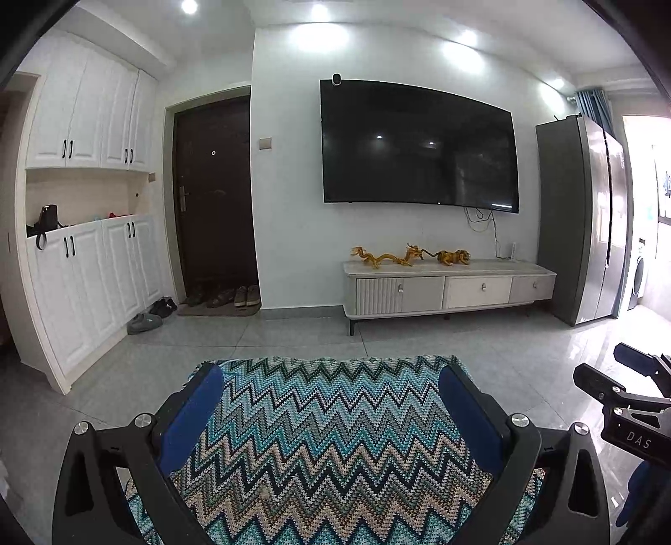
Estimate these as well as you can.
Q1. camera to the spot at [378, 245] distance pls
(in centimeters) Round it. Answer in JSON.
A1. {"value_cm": 168}

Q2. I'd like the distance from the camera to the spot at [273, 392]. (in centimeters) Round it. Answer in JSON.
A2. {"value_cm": 45}

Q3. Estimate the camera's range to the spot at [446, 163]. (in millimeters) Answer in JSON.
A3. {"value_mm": 1463}

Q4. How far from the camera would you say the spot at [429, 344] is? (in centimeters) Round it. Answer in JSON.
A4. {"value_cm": 144}

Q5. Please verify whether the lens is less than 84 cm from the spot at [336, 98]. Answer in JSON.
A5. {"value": false}

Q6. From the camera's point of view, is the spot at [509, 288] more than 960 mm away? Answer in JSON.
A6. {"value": true}

